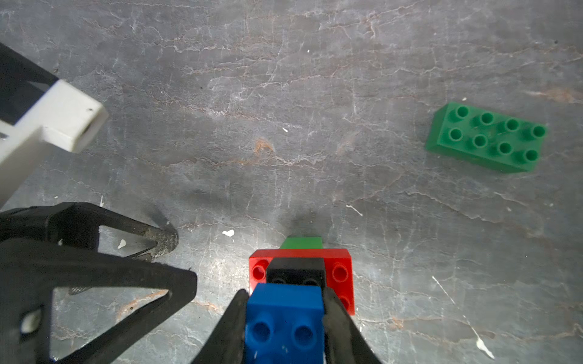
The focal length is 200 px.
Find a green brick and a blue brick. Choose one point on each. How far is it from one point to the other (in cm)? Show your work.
Green brick: at (292, 241), depth ~ 16.5 cm
Blue brick: at (284, 329), depth ~ 7.8 cm
Difference across the image ~ 0.9 cm
Depth difference = 16.5 - 7.8 = 8.7 cm
Straight-line distance = sqrt(difference across the image**2 + depth difference**2) = sqrt(0.9**2 + 8.7**2) = 8.7 cm
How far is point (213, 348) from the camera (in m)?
0.06
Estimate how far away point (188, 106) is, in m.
0.21
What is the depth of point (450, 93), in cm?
17.0
